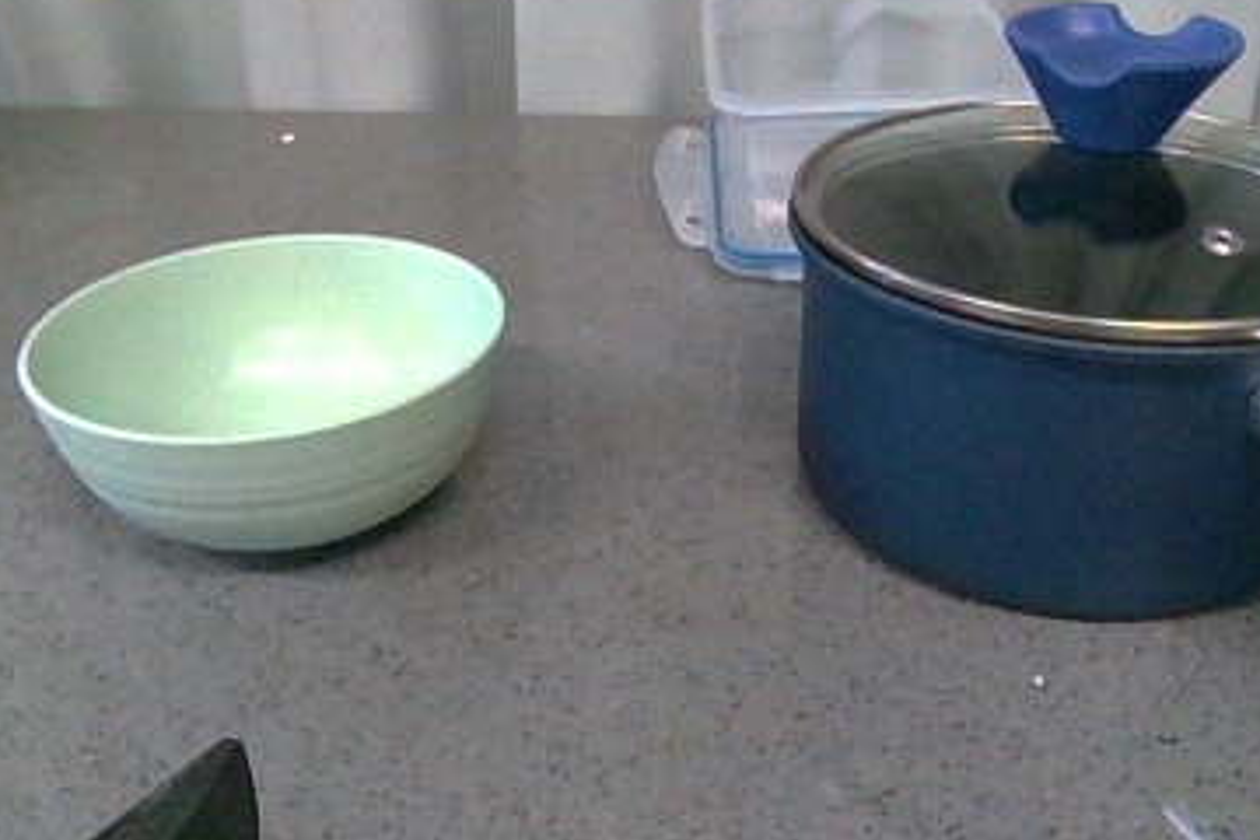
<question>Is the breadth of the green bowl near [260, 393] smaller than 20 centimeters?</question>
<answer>yes</answer>
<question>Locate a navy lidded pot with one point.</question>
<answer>[1090, 400]</answer>
